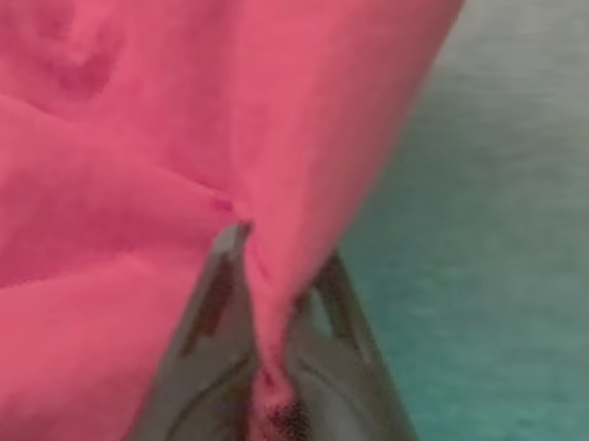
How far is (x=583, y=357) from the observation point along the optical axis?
0.417ft

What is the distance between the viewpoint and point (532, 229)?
140 millimetres

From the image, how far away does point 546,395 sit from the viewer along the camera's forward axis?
0.410 feet

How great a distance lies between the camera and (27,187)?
0.13 metres

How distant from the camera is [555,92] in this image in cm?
15.5

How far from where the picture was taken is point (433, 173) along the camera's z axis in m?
0.15

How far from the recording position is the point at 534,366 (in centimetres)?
12.7
